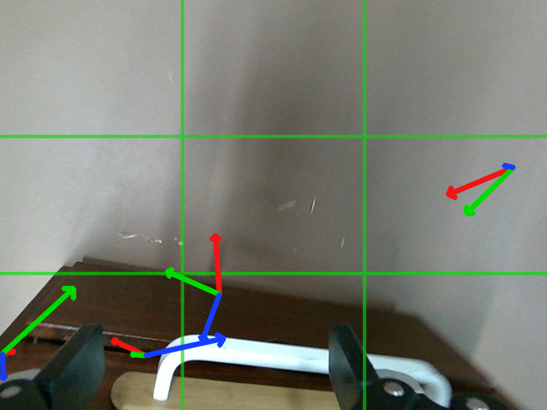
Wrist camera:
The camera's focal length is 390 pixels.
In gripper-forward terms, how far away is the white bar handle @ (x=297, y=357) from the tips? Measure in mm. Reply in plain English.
The approach-axis offset between the TCP and the white bar handle @ (x=297, y=357) is 33 mm.
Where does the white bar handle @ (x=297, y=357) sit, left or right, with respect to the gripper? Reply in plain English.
In this image, the white bar handle @ (x=297, y=357) sits on the gripper's right.
